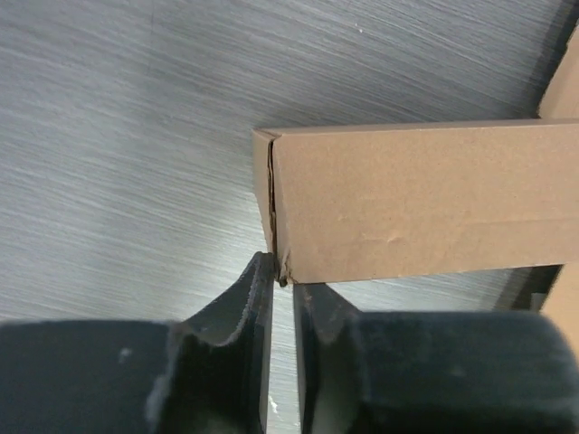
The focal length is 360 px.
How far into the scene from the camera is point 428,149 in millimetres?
149

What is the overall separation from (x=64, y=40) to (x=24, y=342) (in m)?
0.330

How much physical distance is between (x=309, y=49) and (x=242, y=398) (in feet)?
0.992

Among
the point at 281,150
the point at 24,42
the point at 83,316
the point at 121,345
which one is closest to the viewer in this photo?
the point at 121,345

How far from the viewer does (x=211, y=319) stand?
0.260 feet

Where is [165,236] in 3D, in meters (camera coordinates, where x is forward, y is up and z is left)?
(0.321, -0.016, 0.114)

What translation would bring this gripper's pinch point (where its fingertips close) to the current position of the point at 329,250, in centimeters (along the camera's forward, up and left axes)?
(-0.6, 0.5, -1.9)

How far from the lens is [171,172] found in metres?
0.311

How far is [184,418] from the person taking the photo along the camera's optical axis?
39mm

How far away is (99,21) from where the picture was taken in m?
0.280

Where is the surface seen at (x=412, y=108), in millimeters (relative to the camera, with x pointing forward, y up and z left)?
(328, 103, -113)

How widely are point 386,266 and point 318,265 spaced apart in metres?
0.029

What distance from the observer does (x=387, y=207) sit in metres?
0.147

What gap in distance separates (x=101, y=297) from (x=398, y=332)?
350mm

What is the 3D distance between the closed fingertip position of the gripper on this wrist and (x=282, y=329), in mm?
226

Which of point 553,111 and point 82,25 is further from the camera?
point 553,111

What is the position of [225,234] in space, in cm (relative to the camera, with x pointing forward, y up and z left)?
(32.9, -1.4, 6.0)

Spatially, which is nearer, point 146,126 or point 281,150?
point 281,150

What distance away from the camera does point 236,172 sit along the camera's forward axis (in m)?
0.318

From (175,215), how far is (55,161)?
107 millimetres

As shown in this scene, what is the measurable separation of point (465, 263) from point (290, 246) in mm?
76

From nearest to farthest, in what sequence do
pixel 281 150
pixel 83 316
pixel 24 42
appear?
pixel 281 150 < pixel 24 42 < pixel 83 316

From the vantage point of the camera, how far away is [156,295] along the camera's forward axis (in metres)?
0.331

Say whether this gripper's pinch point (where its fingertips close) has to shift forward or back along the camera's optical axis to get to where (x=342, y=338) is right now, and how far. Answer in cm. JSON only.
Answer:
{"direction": "back", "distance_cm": 10.6}

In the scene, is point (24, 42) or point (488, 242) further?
point (24, 42)

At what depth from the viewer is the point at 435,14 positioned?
31.4 centimetres

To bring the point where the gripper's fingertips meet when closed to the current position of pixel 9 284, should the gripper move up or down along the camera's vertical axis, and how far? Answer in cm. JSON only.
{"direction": "down", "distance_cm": 4.0}
